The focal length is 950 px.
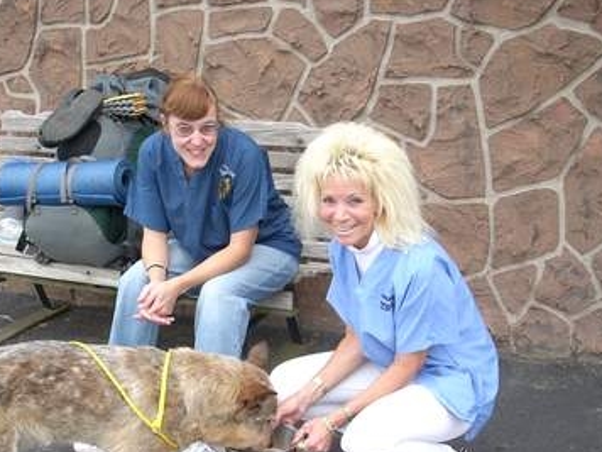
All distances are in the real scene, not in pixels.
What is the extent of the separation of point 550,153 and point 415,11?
103cm

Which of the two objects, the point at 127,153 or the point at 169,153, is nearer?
the point at 169,153

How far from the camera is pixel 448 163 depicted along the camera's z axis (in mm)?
5196

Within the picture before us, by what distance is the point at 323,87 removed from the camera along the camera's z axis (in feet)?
17.7

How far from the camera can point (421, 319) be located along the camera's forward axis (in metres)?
3.26

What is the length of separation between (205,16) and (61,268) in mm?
1744

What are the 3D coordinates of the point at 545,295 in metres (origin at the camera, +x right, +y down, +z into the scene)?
(1.30, 0.37, 5.16)

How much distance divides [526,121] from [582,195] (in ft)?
1.57

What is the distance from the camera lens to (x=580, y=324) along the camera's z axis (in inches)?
202

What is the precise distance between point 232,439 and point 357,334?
2.15 feet

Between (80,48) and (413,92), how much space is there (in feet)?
7.10

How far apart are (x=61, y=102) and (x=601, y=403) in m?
3.23

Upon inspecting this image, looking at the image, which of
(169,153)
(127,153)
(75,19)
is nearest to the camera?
(169,153)

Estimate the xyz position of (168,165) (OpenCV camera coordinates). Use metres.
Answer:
(-0.59, -0.27, 4.22)

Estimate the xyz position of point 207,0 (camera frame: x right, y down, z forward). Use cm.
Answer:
(-55, -132, 560)

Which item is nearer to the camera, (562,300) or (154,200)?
(154,200)

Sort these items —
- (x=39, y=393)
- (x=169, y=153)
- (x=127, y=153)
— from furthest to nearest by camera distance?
(x=127, y=153) → (x=169, y=153) → (x=39, y=393)

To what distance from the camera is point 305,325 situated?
5.65 m

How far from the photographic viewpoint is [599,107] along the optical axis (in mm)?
4914

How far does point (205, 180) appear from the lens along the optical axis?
417 centimetres

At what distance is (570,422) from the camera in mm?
4459

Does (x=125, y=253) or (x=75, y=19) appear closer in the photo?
(x=125, y=253)

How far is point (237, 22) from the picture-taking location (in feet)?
18.2
